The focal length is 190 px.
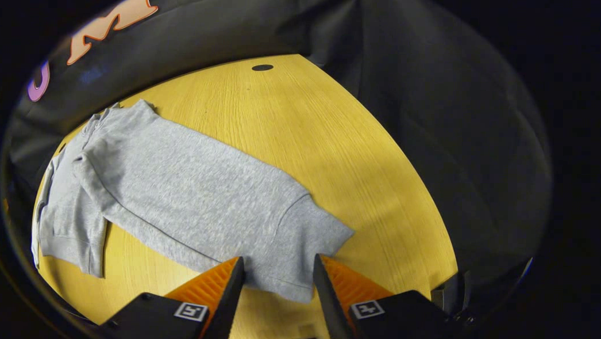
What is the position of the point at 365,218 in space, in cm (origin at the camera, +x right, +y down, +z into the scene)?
(7.0, 5.8, 18.1)

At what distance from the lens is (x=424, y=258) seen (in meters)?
0.150

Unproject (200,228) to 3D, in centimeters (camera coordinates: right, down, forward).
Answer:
(-10.3, 6.9, 16.1)

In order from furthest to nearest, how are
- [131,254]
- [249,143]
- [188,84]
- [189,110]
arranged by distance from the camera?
[188,84], [189,110], [249,143], [131,254]

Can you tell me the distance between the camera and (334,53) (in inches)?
22.99

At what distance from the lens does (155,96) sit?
1.132 feet

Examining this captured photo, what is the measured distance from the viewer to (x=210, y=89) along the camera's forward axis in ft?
1.124

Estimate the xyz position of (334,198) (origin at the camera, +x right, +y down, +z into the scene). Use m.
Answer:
(0.038, 0.035, 0.196)

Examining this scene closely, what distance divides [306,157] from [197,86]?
358 millimetres

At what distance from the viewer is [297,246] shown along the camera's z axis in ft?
0.511

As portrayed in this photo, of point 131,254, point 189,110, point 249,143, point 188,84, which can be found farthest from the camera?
point 188,84

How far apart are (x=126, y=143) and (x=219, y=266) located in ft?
1.030

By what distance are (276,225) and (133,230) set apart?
0.567ft

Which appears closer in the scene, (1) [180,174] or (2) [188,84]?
(1) [180,174]

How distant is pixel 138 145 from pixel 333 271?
0.351m

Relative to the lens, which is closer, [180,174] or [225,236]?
[225,236]

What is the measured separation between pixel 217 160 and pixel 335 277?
0.651 ft

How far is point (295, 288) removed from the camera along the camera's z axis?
12.9 cm

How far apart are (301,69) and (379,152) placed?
0.327 metres

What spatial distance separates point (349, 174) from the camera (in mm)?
217

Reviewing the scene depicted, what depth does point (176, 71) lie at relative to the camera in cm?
40.6

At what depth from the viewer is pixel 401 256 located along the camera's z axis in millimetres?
153

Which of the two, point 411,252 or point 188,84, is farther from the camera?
point 188,84
